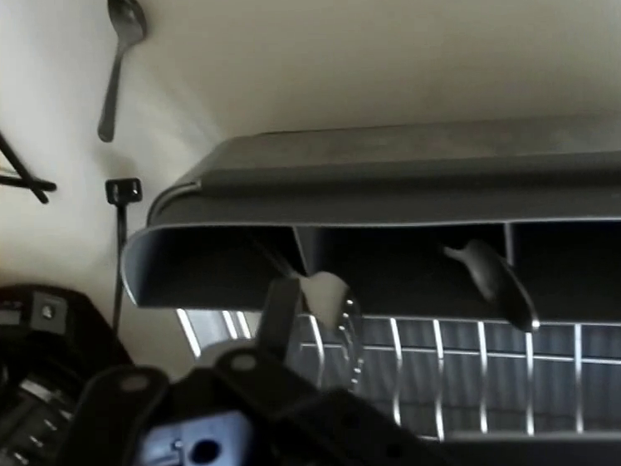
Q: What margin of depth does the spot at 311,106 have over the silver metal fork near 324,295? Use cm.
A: 12.1 cm
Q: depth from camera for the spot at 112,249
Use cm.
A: 54.7 cm
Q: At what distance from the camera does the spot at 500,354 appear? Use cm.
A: 40.4 cm
